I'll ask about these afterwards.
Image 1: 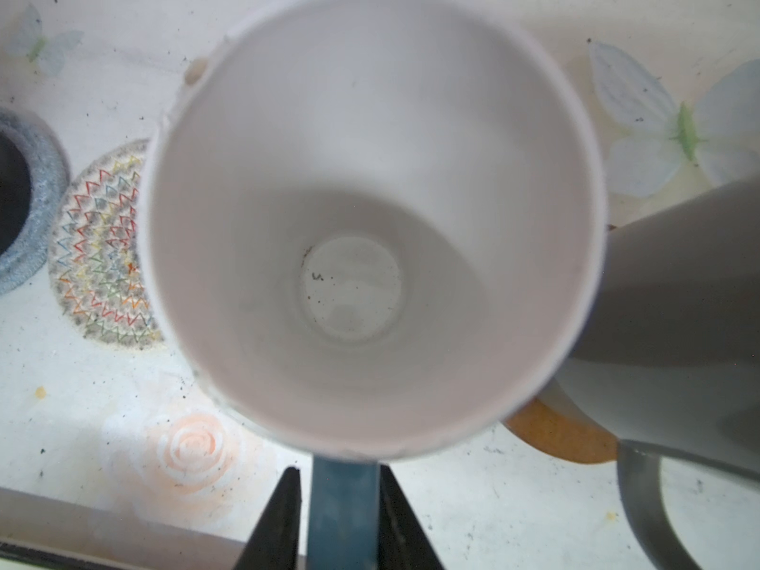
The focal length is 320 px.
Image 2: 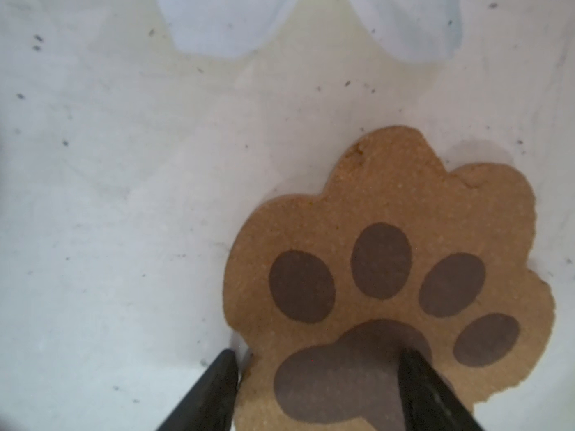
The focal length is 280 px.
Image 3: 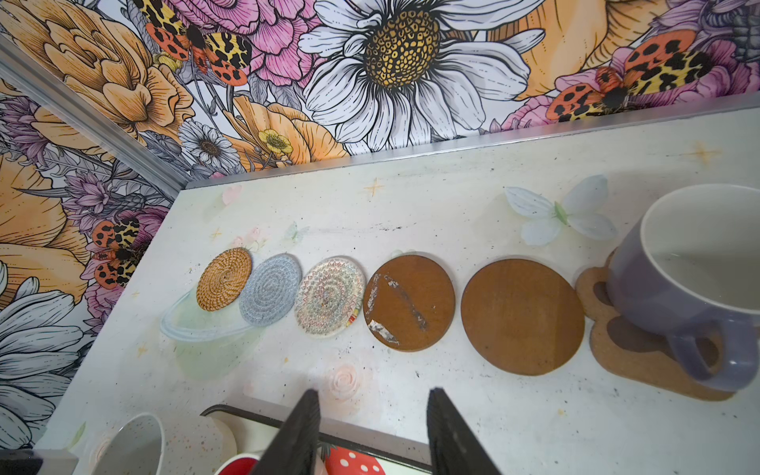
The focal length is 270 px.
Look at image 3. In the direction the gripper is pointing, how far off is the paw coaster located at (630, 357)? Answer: Something like 10.1 cm.
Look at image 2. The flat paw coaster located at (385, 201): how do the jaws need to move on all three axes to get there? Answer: The flat paw coaster located at (385, 201) is 2.3 cm to the right, 4.9 cm up and 1.8 cm forward.
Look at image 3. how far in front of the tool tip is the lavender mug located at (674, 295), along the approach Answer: The lavender mug located at (674, 295) is 8.1 cm ahead.
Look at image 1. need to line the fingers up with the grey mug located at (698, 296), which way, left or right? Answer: right
